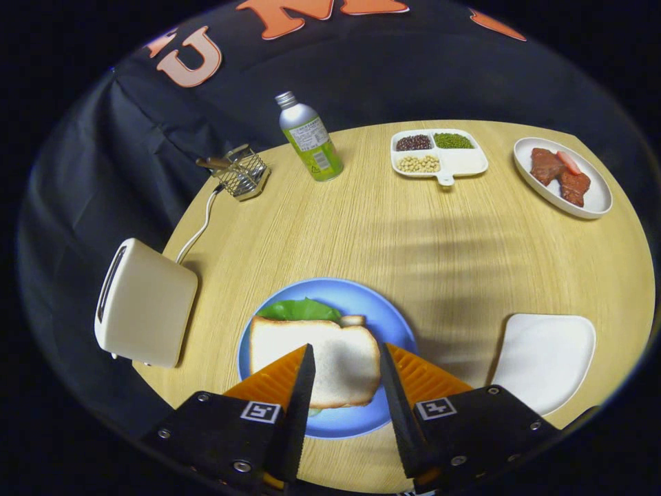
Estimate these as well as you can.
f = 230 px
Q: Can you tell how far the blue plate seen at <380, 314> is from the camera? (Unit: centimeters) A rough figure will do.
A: 21 cm
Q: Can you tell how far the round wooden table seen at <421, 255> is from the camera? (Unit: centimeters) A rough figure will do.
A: 25 cm
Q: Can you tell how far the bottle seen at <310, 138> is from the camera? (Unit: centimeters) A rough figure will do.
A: 31 cm
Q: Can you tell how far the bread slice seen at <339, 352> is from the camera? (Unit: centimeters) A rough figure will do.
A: 19 cm
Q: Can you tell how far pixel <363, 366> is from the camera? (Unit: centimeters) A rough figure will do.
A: 18 cm
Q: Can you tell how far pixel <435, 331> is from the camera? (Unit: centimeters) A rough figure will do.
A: 20 cm
